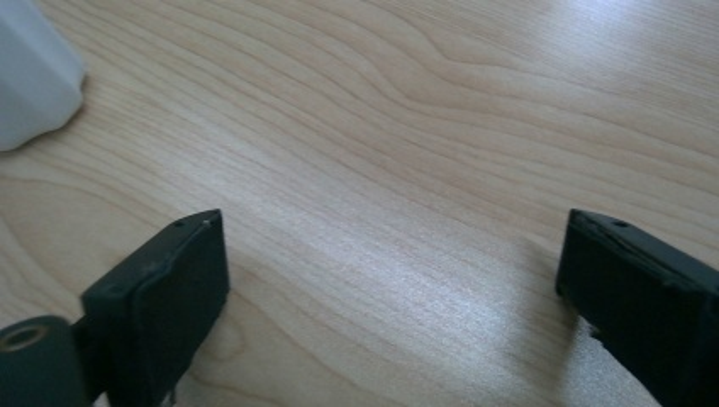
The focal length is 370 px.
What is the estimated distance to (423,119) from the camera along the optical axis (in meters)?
0.125

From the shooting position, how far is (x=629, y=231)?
0.241 ft

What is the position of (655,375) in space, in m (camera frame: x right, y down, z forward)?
(0.052, 0.030, 0.064)

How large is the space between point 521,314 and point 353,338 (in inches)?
1.76

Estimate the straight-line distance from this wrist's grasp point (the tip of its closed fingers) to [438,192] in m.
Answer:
0.020

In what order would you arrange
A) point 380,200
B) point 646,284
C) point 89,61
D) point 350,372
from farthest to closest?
point 89,61, point 380,200, point 350,372, point 646,284

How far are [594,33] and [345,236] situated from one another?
0.421ft

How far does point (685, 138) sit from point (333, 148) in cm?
11.7

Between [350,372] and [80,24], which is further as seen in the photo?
[80,24]

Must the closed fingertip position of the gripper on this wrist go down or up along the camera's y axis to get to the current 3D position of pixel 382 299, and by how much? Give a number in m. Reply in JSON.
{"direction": "down", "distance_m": 0.017}

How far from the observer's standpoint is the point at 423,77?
0.437ft

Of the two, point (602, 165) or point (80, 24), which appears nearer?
point (602, 165)

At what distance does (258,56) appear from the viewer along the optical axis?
139 mm

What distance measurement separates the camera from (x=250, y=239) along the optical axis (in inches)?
4.20

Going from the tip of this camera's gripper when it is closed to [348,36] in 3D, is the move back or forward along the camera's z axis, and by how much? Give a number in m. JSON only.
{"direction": "forward", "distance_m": 0.031}

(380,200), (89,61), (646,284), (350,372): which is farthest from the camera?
(89,61)

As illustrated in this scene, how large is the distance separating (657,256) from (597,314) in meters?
0.018

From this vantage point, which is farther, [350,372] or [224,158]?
[224,158]

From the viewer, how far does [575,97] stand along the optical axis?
129 millimetres

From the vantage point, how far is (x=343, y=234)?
10.7cm

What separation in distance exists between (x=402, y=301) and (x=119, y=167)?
0.099 metres

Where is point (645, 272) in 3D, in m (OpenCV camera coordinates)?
(0.050, 0.012, 0.064)

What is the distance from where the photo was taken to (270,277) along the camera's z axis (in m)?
0.102

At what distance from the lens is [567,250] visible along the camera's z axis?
0.084 meters

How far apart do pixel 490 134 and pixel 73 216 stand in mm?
133

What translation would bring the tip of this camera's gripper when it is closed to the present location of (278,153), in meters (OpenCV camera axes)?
(-0.035, -0.025, 0.007)

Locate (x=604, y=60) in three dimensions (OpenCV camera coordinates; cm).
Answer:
(9.2, -5.4, 13.7)
